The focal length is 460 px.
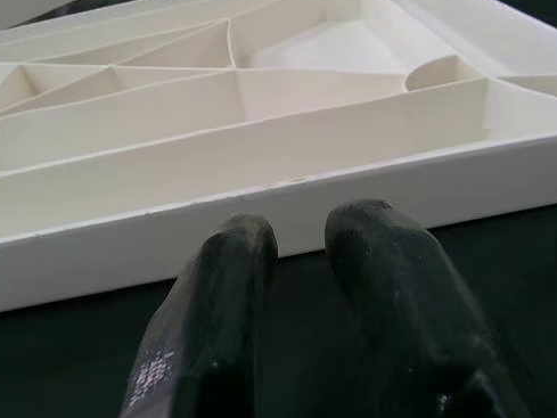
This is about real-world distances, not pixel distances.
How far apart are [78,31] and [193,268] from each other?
0.934 ft

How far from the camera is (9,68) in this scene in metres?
0.263

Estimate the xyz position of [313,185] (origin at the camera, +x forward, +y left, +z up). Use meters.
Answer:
(0.124, -0.010, 0.007)

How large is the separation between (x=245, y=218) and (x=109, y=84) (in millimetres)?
183

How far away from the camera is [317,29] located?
11.62 inches

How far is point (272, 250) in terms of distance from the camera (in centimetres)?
8.4

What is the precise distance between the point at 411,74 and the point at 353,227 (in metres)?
0.116

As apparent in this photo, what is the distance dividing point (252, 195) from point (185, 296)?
0.198 ft

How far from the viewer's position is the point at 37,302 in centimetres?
14.6

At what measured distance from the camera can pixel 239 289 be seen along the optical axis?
6.7 cm

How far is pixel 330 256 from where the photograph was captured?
95 millimetres

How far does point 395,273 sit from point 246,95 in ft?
0.469

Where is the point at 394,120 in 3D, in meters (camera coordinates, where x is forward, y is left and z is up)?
(0.156, -0.040, 0.031)

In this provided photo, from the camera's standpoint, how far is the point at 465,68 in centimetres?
17.9

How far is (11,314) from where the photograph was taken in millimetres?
147

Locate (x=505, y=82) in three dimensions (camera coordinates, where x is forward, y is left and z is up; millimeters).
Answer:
(154, -77, 43)

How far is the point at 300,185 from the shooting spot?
4.91 inches
